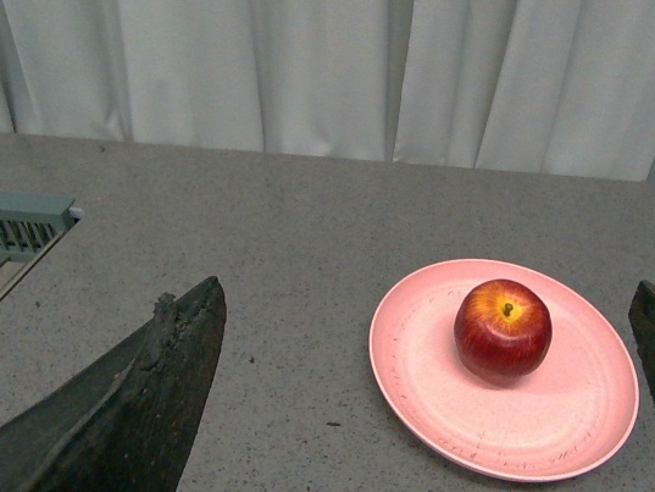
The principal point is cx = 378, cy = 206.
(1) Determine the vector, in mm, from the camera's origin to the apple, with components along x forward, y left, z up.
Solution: [380, -98, -95]
